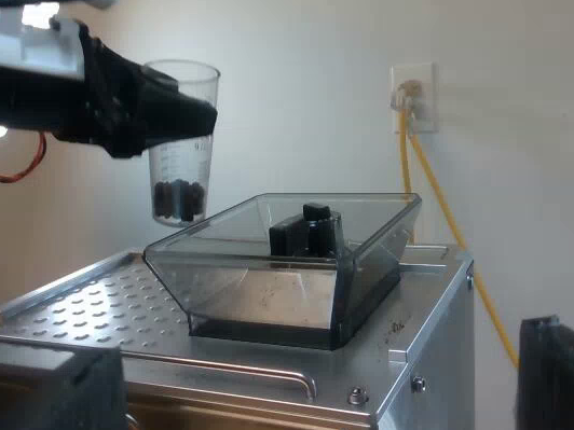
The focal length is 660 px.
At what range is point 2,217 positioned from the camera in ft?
5.275

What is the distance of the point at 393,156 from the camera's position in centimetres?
122.1

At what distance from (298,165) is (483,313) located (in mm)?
450

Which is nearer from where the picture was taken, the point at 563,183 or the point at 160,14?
the point at 563,183

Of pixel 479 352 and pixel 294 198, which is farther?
pixel 479 352

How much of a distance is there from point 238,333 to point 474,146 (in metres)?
0.870

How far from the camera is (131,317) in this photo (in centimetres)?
45.4

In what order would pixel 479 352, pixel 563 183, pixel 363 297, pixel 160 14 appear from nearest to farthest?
pixel 363 297
pixel 563 183
pixel 479 352
pixel 160 14

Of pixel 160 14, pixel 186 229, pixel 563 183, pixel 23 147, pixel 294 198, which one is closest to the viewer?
pixel 186 229

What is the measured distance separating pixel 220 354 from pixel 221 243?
101mm

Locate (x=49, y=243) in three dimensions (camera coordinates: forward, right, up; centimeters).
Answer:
(156.6, -55.3, -6.6)

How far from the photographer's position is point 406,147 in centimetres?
120.4

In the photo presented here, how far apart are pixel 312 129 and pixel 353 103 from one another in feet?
0.310

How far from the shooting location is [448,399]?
425 mm

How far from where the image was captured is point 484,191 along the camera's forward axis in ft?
3.832

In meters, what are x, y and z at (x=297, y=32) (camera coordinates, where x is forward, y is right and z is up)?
(1.248, 0.020, 0.341)

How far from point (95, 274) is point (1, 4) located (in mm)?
259

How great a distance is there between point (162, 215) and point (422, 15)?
819mm

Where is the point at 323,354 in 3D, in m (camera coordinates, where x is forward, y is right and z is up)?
(0.360, 0.020, -0.077)

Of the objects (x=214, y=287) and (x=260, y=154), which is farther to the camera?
(x=260, y=154)

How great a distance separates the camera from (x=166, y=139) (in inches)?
17.47

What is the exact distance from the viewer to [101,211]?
1.488 m

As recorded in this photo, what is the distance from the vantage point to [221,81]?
1.324 m
